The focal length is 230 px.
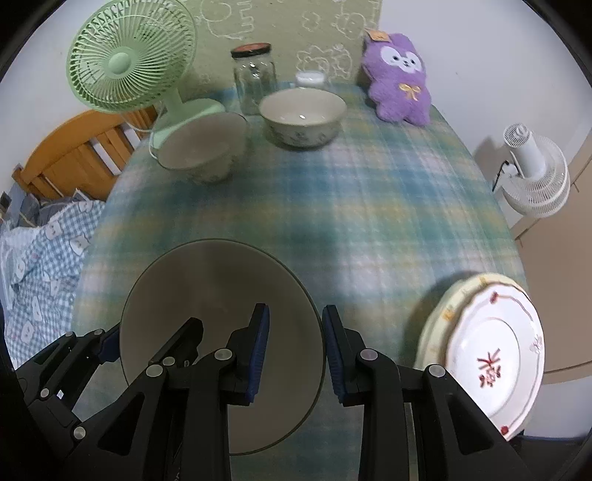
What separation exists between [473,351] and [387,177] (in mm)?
252

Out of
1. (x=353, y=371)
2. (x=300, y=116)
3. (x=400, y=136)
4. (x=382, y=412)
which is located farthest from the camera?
(x=400, y=136)

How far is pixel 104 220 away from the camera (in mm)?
288

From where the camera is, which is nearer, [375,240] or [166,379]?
[166,379]

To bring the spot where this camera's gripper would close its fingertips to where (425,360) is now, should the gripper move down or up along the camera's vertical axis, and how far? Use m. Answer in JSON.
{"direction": "down", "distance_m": 0.054}

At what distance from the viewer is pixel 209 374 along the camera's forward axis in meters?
0.065

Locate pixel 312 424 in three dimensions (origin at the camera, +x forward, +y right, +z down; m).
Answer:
(0.171, 0.016, 0.161)

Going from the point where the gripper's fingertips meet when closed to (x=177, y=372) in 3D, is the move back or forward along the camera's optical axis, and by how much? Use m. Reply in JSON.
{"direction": "back", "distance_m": 0.061}

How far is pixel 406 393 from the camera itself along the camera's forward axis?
0.061 meters

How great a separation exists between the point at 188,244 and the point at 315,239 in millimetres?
153

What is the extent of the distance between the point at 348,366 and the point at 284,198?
239mm

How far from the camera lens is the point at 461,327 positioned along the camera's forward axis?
0.154m

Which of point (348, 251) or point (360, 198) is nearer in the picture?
point (348, 251)

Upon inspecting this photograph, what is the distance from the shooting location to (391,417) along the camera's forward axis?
0.152ft

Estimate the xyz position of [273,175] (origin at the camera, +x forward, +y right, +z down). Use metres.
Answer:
(0.300, -0.029, -0.106)

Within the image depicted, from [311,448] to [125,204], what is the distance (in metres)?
0.425

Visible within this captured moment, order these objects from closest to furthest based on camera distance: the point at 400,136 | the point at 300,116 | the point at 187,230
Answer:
the point at 187,230, the point at 300,116, the point at 400,136

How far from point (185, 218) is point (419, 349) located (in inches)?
11.99

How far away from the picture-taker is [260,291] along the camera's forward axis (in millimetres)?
132

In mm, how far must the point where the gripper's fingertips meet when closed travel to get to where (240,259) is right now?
46

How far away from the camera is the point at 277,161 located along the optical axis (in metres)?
0.313

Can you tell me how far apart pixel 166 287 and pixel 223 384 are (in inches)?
3.61

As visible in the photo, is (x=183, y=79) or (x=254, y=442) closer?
(x=254, y=442)

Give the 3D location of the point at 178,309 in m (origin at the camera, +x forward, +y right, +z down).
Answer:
(0.138, -0.078, 0.038)

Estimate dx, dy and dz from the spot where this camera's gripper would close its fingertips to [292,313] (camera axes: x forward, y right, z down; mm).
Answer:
(-9, -2, -4)

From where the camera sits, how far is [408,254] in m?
0.242

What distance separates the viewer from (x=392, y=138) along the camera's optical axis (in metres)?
0.337
